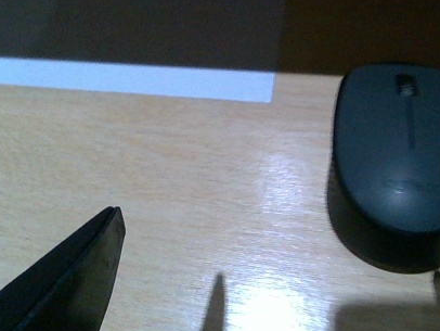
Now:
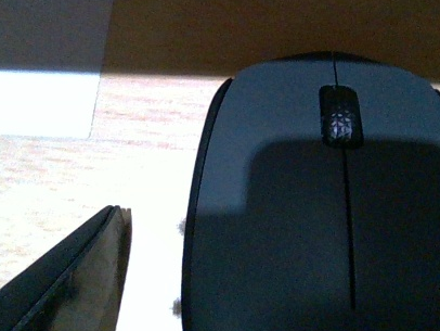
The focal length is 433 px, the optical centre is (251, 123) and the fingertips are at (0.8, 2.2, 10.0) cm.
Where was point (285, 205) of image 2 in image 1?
[380, 119]
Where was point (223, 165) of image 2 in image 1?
[349, 104]
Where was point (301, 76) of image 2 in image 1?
[386, 70]
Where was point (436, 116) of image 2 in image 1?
out of view
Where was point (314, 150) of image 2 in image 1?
[394, 98]
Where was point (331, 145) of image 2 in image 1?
[402, 97]
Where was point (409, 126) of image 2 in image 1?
out of view
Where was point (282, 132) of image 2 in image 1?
[378, 91]
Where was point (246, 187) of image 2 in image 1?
[361, 113]
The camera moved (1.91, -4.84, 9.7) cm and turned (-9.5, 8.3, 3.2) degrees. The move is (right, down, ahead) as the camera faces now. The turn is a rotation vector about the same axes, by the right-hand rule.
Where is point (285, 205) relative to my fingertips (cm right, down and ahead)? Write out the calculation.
Same point in image 1: (380, 119)
Lens distortion: small
Without the rotation = (380, 119) rotated by (9.5, -8.3, -3.2) degrees = (313, 42)
Parallax in y = 42 − 205 = -163 px
Pixels from centre = 42 − 123 = -81 px
Depth = (focal length × move down − pixels from centre × move ahead) ÷ parallax = (433 × (-4.84) − (-81) × 9.7) ÷ (-163) = (-2095.72 − (-785.7)) ÷ (-163) = -1310.02 ÷ (-163) = 8.0 cm
Right of the camera = (x − centre x) × depth ÷ focal length = (285 − 251) × 8.0 ÷ 433 = 0.6 cm
Down from the camera = (y − centre y) × depth ÷ focal length = (205 − 123) × 8.0 ÷ 433 = 1.5 cm
Offset = (right, down, depth) − fingertips = (0.6, 1.5, 8.0) − (0.8, 2.2, 10.0) = (-0.2, -0.7, -2.0) cm
Would closing now pinch that exact spot? maybe
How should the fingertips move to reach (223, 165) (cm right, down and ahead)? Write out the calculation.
Same point in image 1: (349, 104)
Lens distortion: small
Without the rotation = (349, 104) rotated by (9.5, -8.3, -3.2) degrees = (283, 28)
Parallax in y = 28 − 165 = -137 px
Pixels from centre = 28 − 123 = -95 px
Depth = (focal length × move down − pixels from centre × move ahead) ÷ parallax = (433 × (-4.84) − (-95) × 9.7) ÷ (-137) = (-2095.72 − (-921.5)) ÷ (-137) = -1174.22 ÷ (-137) = 8.6 cm
Right of the camera = (x − centre x) × depth ÷ focal length = (223 − 251) × 8.6 ÷ 433 = -0.6 cm
Down from the camera = (y − centre y) × depth ÷ focal length = (165 − 123) × 8.6 ÷ 433 = 0.8 cm
Offset = (right, down, depth) − fingertips = (-0.6, 0.8, 8.6) − (0.8, 2.2, 10.0) = (-1.4, -1.4, -1.4) cm
Would closing now pinch that exact spot? no
